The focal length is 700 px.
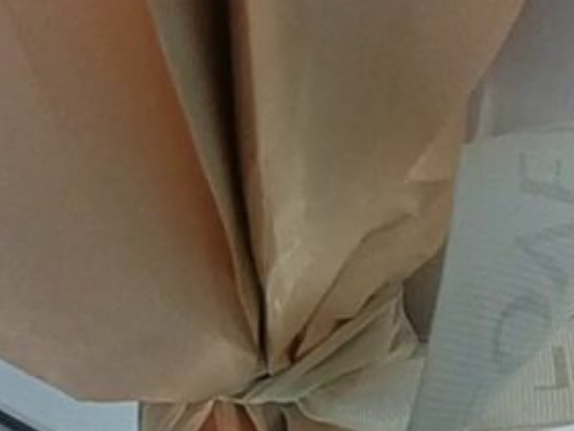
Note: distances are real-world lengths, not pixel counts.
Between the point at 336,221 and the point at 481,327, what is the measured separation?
2.7 cm

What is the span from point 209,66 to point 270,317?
0.042 meters

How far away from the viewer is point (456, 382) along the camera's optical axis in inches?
3.93

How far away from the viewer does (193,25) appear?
93 millimetres

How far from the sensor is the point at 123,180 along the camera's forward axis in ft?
0.323

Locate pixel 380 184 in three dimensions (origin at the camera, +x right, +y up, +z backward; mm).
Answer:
(14, 5, -106)

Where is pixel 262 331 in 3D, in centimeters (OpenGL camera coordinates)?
(-0.4, -2.0, -11.9)

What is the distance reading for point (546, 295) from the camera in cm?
10.0

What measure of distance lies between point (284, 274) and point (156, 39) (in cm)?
4.0

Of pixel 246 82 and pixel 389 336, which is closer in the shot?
pixel 246 82

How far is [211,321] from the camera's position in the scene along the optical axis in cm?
11.2

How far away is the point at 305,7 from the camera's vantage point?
0.089 meters

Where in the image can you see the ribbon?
(530, 274)

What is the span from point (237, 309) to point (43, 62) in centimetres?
5.0

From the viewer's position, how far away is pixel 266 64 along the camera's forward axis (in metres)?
0.092

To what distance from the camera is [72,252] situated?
0.324 feet

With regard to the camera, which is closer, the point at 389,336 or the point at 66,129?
the point at 66,129
